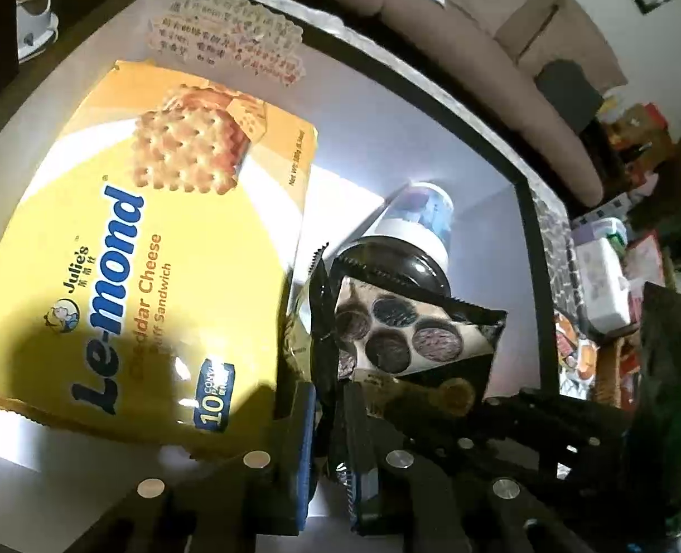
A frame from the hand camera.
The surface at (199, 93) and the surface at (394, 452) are 21 cm apart.
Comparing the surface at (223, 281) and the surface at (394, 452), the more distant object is the surface at (223, 281).
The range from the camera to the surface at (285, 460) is 8 cm.
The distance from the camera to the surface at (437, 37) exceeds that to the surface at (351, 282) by 66 cm.
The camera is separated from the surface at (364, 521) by 6 cm.
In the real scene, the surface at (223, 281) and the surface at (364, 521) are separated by 12 cm, point to point.
